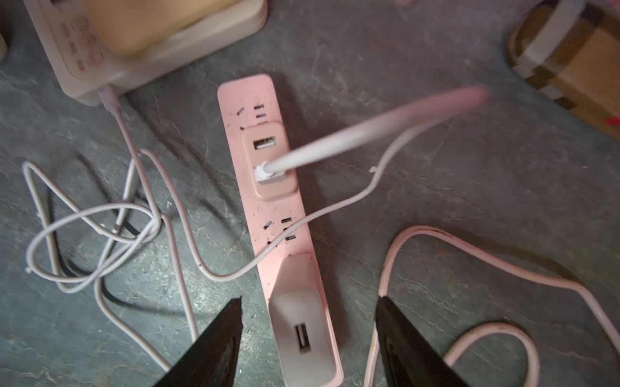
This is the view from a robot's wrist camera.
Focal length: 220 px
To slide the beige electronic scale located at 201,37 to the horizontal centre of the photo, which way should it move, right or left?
right

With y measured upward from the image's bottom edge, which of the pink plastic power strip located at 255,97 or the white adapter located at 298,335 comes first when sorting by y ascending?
the white adapter

